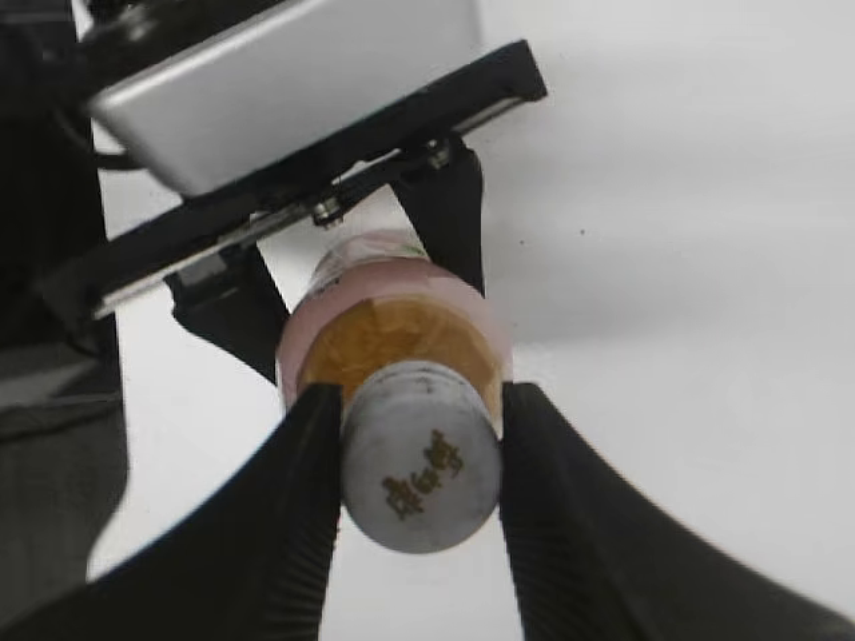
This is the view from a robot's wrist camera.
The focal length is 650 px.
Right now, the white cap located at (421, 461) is 2.0cm from the gripper tips.
